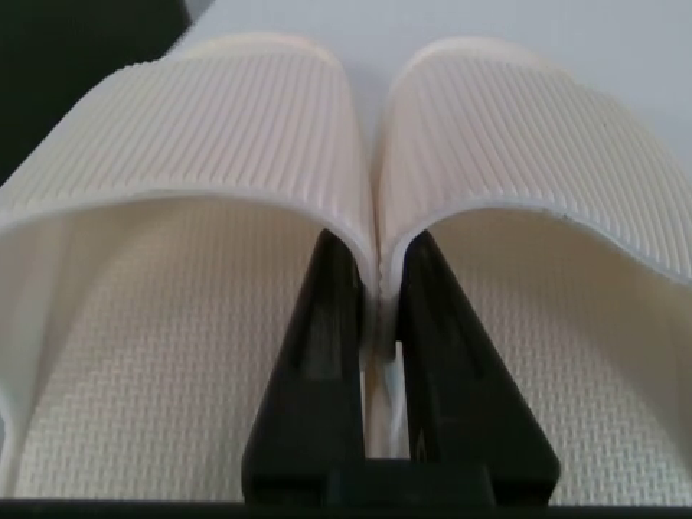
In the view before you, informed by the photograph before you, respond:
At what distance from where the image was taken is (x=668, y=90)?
0.295 metres

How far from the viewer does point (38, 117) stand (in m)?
0.468

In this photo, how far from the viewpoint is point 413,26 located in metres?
0.329

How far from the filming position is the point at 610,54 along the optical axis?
31.0 centimetres

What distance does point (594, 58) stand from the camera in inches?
12.17

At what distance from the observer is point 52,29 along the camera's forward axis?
0.451m
